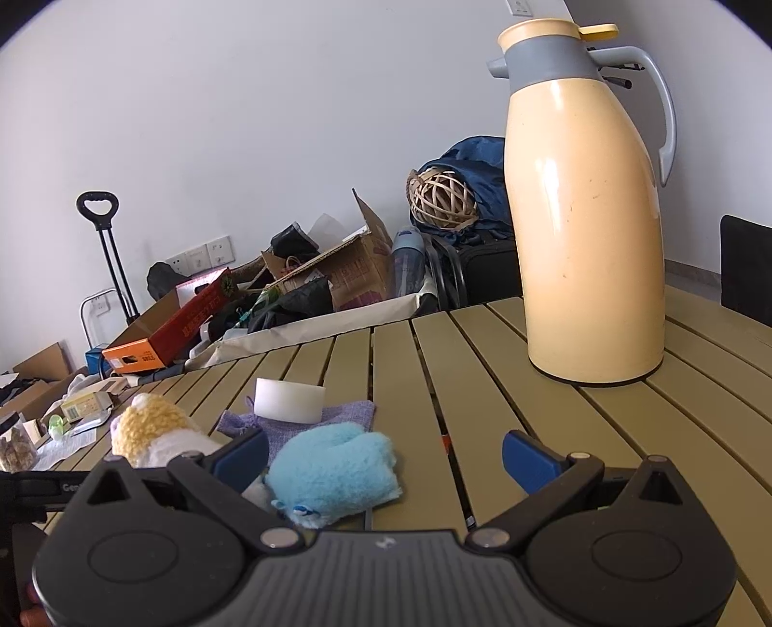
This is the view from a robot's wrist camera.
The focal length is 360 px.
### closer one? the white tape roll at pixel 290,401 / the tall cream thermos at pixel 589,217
The tall cream thermos.

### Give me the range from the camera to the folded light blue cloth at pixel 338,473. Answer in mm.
~199 millimetres.

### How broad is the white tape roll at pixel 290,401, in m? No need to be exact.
~0.03 metres.

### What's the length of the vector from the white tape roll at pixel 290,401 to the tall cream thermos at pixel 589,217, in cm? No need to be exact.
~27 centimetres.

